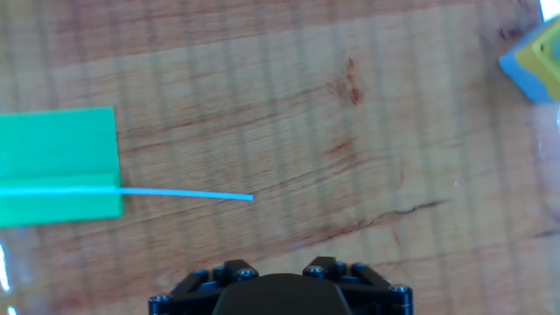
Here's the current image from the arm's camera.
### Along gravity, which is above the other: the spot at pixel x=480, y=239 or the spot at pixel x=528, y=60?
spot at pixel x=528, y=60

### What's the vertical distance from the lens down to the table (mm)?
443

